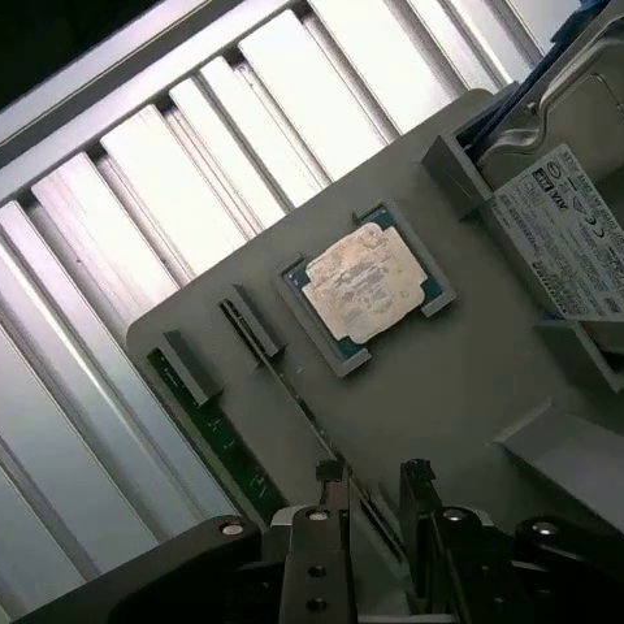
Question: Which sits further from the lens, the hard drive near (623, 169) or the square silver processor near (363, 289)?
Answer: The square silver processor is more distant.

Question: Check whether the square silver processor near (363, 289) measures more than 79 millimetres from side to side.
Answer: no

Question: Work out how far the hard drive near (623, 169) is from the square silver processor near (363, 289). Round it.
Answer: ~12 centimetres

